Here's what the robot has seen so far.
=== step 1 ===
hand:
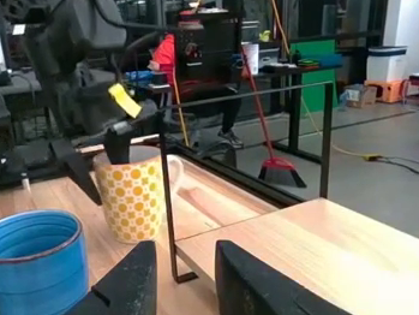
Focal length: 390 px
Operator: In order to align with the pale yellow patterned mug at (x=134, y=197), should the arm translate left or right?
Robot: Left
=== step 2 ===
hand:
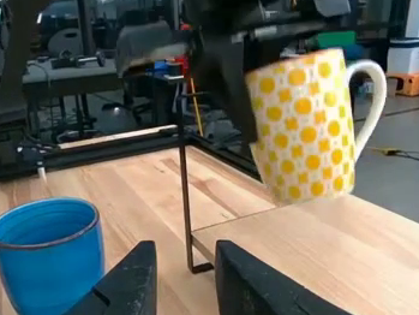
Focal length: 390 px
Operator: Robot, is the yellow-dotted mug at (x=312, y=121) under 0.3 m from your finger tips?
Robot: Yes
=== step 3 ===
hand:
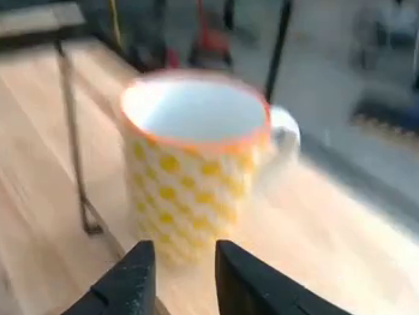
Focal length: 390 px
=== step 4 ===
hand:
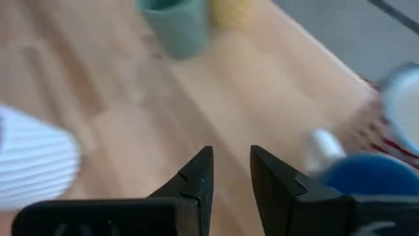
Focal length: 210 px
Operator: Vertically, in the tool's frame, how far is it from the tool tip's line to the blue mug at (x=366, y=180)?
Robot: Down: 0.045 m
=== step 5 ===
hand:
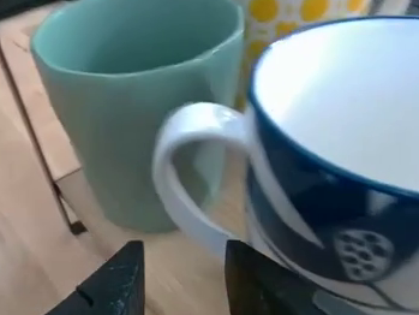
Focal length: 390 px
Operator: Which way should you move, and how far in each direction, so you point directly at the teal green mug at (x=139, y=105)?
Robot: Left: 0.015 m, up: 0.035 m
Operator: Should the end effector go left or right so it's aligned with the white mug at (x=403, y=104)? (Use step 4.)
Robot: Right
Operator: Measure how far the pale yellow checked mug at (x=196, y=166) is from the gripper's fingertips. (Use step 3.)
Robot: 0.100 m
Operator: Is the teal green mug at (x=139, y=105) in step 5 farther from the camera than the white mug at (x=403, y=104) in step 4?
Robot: No
